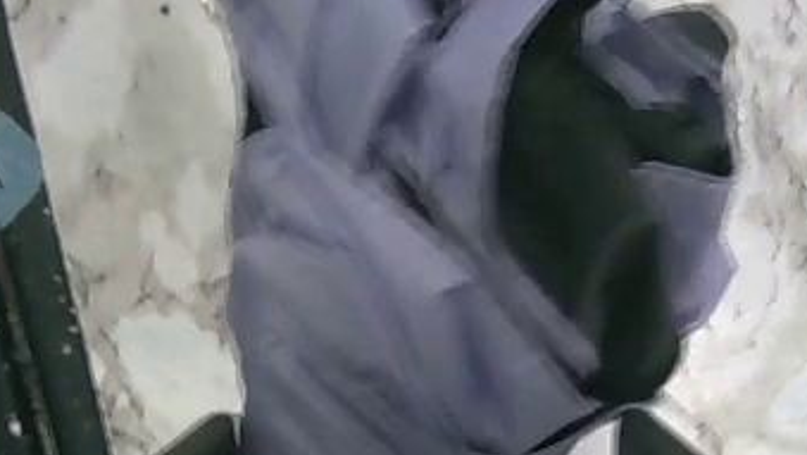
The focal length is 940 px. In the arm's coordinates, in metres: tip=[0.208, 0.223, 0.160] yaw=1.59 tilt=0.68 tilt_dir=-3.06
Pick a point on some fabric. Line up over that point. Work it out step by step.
Fabric: pixel (422, 368)
Spot straight below the gripper: (430, 431)
Offset right in the picture ≈ 0.002 m
Offset up in the picture ≈ 0.016 m
Picture right, in the arm's axes = (cos(yaw), sin(yaw)) = (cos(1.59), sin(1.59)) = (-0.019, 1.000)
Picture up, in the arm's axes = (-sin(yaw), cos(yaw)) = (-1.000, -0.019)
Move = offset right × picture right + offset up × picture up = 0.002 × (-0.019, 1.000) + 0.016 × (-1.000, -0.019) = (-0.016, 0.002) m
New position = tip + move = (0.208, 0.223) + (-0.016, 0.002) = (0.192, 0.225) m
Length of the move = √((-0.016)² + 0.002²) = 0.016 m
Lined up to begin with (within 0.02 m)? 0.016 < 0.02, so yes
